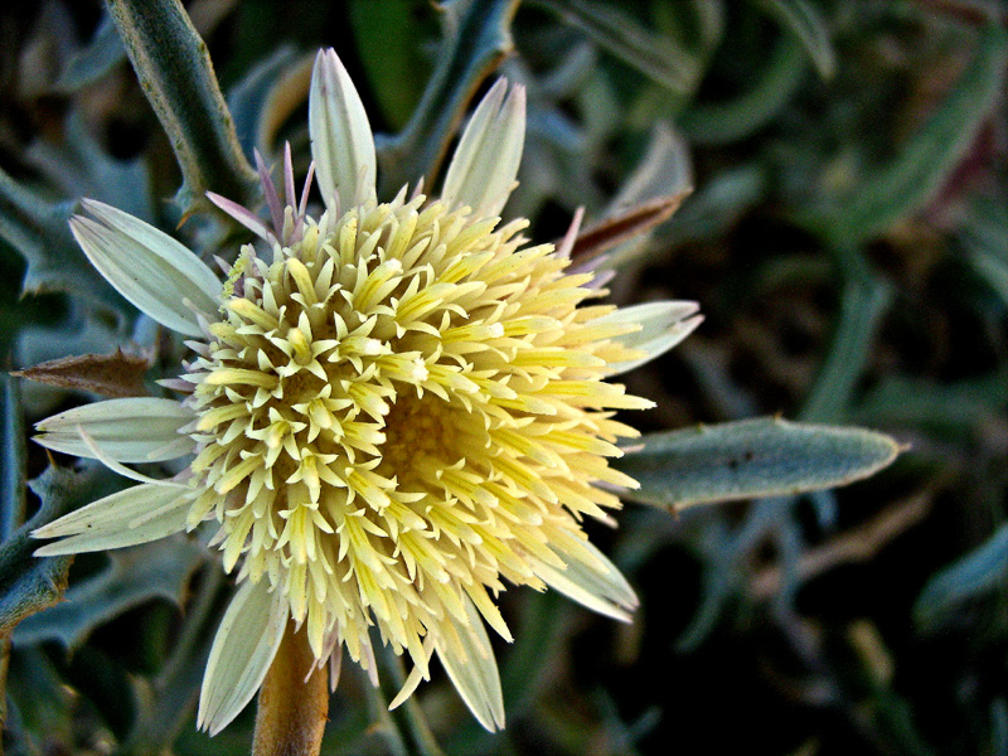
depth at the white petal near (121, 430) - 58 millimetres
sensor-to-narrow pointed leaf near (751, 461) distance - 71 millimetres
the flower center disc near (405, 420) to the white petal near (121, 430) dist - 14 millimetres
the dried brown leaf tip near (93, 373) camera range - 57 millimetres
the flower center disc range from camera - 61 millimetres
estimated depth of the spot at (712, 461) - 72 millimetres
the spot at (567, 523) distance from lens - 62 millimetres
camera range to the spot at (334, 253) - 57 millimetres
